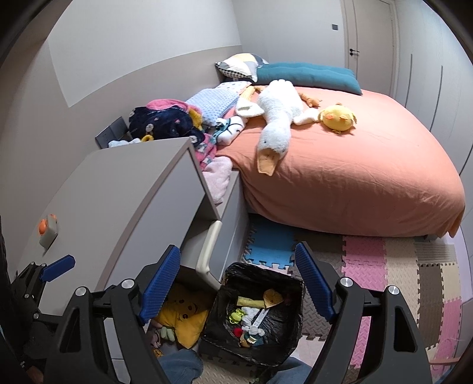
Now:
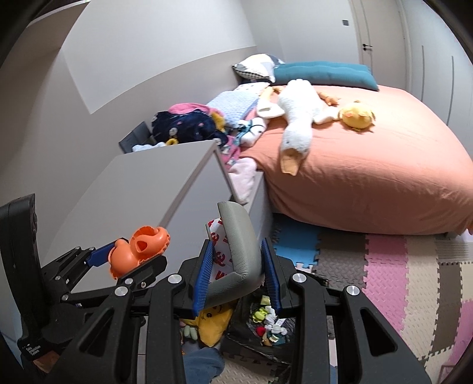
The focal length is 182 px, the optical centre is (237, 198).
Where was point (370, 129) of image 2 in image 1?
[351, 132]
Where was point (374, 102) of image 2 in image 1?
[355, 105]
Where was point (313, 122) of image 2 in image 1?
[293, 122]
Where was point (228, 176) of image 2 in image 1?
[201, 175]
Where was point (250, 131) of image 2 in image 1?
[227, 130]
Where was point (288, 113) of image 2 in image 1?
[268, 113]
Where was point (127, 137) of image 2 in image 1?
[104, 132]
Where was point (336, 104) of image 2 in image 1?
[317, 106]
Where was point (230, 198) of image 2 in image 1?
[203, 198]
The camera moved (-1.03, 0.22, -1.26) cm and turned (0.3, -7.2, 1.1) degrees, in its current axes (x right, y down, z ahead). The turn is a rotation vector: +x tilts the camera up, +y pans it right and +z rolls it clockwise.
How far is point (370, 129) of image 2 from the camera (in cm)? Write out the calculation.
Match in image 1: (351, 132)
Lens distortion: too large to triangulate
Depth ≈ 74.4 cm
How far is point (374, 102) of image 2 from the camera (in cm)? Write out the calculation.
Match in image 1: (355, 105)
Lens distortion: too large to triangulate
Depth ≈ 94.5 cm
